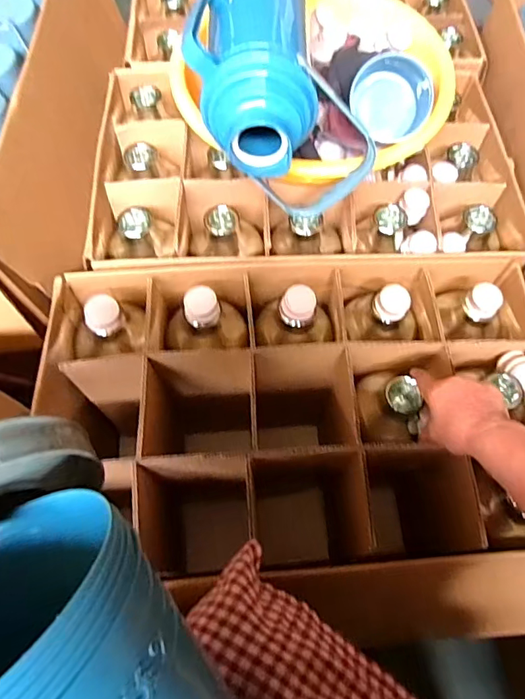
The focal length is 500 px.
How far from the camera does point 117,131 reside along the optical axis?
2.483 ft

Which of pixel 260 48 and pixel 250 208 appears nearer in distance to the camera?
pixel 260 48

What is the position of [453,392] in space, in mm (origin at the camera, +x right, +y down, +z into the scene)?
(197, 43, 503)

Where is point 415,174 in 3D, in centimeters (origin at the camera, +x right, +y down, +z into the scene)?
(22.3, -25.5, 70.2)

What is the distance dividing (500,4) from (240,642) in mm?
987

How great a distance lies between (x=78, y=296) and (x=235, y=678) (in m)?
0.476

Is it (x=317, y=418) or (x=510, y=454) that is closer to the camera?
(x=510, y=454)

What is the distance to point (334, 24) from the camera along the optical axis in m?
0.694

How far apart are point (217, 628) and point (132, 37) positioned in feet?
2.884

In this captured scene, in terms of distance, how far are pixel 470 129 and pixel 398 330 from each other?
374 mm

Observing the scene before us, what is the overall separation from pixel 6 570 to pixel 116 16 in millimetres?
989

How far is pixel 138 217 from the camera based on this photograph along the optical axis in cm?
66.4

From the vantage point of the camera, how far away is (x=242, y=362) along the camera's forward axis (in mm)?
591

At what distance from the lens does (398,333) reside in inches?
25.20

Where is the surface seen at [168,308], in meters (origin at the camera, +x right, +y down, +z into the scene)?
(-0.125, -0.056, 0.669)

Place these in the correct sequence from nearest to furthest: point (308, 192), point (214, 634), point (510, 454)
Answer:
point (214, 634), point (510, 454), point (308, 192)

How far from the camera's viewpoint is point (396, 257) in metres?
0.654

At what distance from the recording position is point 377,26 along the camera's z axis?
68.7 cm

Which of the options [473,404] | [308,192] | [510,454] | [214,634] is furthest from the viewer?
[308,192]

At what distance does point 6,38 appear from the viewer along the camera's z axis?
2.337 feet

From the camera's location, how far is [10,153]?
2.047 feet

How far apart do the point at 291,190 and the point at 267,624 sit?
0.536 m

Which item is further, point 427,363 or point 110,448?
point 110,448
